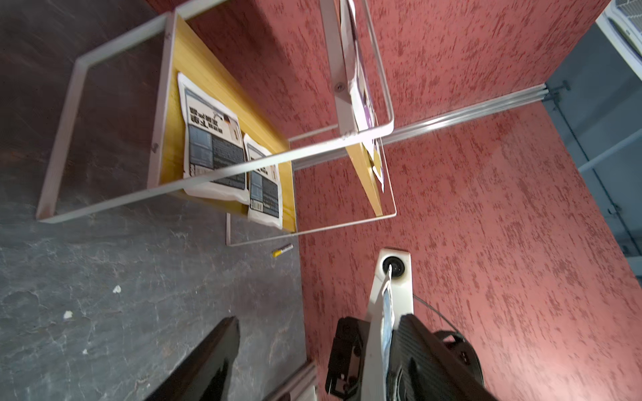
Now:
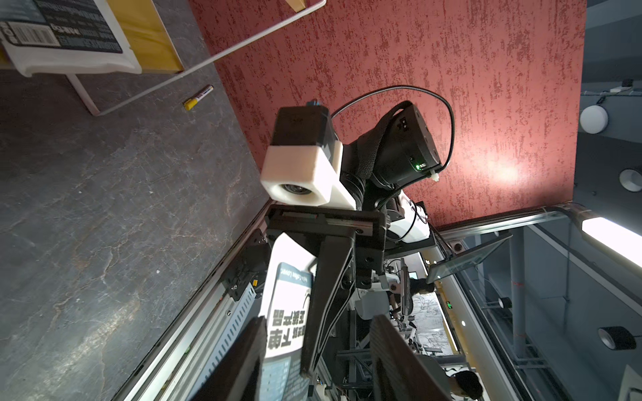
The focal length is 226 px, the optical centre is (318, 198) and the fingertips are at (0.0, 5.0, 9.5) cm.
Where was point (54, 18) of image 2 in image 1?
[265, 200]
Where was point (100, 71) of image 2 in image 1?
[268, 224]
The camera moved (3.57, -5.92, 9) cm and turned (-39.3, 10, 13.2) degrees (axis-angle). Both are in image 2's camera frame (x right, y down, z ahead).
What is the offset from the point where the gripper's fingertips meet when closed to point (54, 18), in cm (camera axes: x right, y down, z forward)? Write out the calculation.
In image 1: (265, 200)
Lens distortion: small
Without the rotation = (265, 200) rotated by (39.3, -10, -13.2) degrees = (179, 36)
Disparity in x = 179 - 54 = 125 px
Pixels from centre = 179 - 318 = -139 px
Depth = (focal length * move right - pixels from centre * move ahead) / disparity = (226 * 3.57 - (-139) * 9) / 125 = (806.82 - (-1251)) / 125 = 2057.82 / 125 = 16.5 cm
Right of the camera ~ -19.3 cm
Down from the camera ~ -12.4 cm
From the fingertips = (right, down, depth) - fingertips = (-19.3, -12.4, 16.5) - (0.0, 5.0, 9.5) = (-19.3, -17.4, 7.0) cm
Between the fingers? no
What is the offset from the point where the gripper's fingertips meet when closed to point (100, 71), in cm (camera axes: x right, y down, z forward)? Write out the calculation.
In image 1: (268, 224)
Lens distortion: small
Without the rotation = (268, 224) rotated by (39.3, -10, -13.2) degrees = (199, 71)
Disparity in x = 199 - 100 = 99 px
Pixels from centre = 199 - 318 = -119 px
Depth = (focal length * move right - pixels from centre * move ahead) / disparity = (226 * 3.57 - (-119) * 9) / 99 = (806.82 - (-1071)) / 99 = 1877.82 / 99 = 19.0 cm
Right of the camera ~ -18.4 cm
Down from the camera ~ -10.1 cm
From the fingertips = (right, down, depth) - fingertips = (-18.4, -10.1, 19.0) - (0.0, 5.0, 9.5) = (-18.4, -15.1, 9.5) cm
Between the fingers? no
